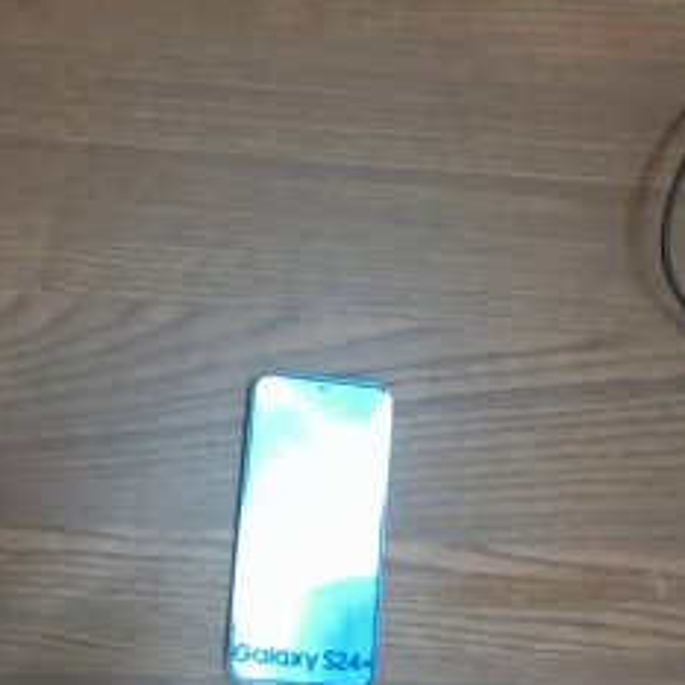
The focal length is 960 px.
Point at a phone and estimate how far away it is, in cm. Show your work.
Location: (310, 521)
Edge pixels: (238, 527), (384, 537)
Apparent span = √((384 − 238)² + (537 − 527)²) = 146 px
Actual span ≈ 7.6 cm
Distance from the camera = focal length × actual span ÷ apparent span = 960 × 7.6 ÷ 146 = 50.0 cm
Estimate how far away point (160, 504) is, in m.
0.494
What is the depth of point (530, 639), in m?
0.504
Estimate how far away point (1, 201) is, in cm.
51.5
